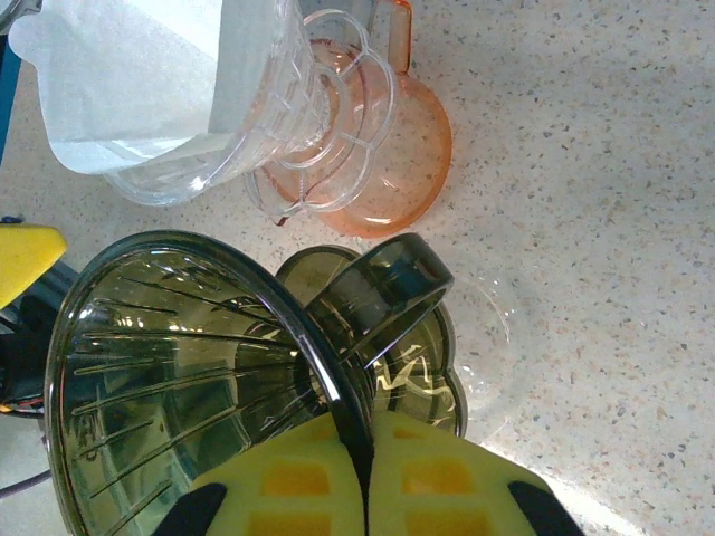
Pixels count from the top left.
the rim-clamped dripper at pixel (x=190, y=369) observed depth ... 147 mm
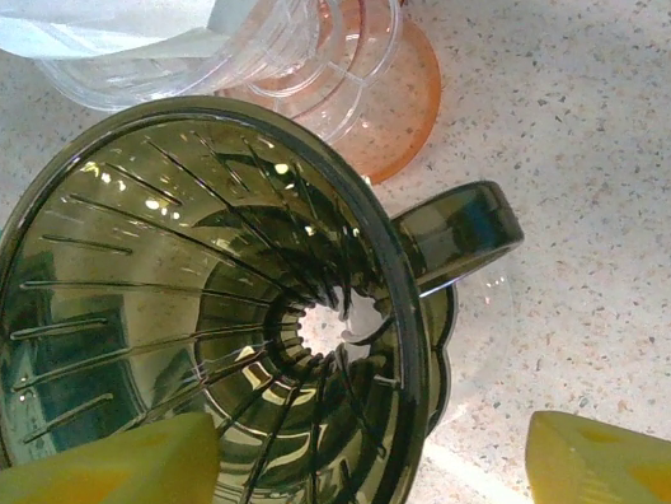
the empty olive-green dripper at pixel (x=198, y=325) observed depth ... 153 mm
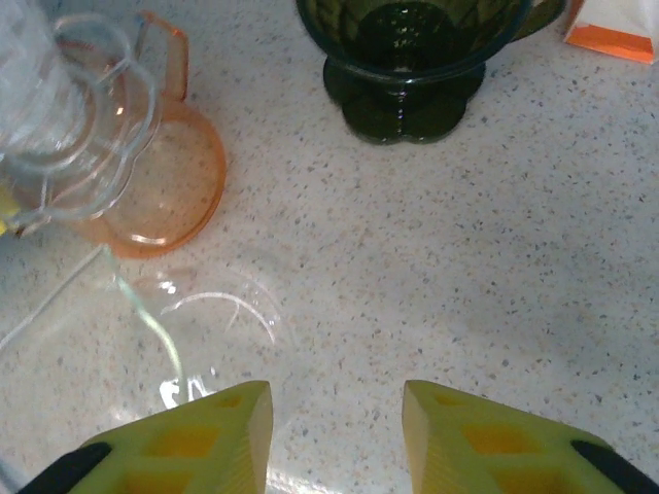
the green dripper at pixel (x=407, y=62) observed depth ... 242 mm
